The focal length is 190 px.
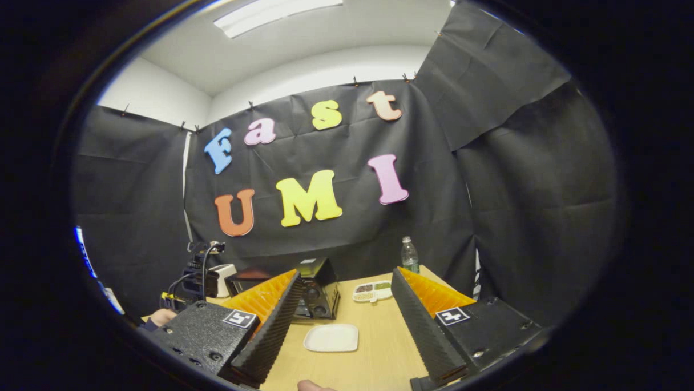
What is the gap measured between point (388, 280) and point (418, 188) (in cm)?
57.5

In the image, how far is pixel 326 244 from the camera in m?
0.926

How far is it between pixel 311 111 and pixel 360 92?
38.6 centimetres

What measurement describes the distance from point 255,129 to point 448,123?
4.046 feet

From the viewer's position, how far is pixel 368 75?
1.156 metres

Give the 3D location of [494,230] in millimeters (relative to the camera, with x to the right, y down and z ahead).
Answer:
(741, 192, 670)

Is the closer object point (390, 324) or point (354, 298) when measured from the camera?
point (390, 324)

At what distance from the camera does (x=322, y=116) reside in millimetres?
1072

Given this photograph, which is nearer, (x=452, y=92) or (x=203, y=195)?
(x=452, y=92)

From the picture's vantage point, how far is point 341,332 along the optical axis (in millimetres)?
353

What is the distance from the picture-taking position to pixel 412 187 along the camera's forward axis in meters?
0.956

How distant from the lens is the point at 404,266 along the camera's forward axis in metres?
0.577

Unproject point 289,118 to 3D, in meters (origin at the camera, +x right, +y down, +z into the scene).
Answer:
(-0.378, -0.581, 1.072)

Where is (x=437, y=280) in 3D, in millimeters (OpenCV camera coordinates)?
(330, 345, 534)

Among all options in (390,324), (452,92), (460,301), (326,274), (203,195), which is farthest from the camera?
(203,195)

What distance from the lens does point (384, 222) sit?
0.927 meters

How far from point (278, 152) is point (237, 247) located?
2.345 ft

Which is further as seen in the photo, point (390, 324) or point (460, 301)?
point (390, 324)

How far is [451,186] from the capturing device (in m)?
0.904

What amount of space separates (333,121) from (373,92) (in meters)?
0.412

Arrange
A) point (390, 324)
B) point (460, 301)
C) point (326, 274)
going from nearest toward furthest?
point (460, 301) → point (390, 324) → point (326, 274)

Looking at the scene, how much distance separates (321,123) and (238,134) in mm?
597

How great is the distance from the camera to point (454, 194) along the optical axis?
0.892 meters
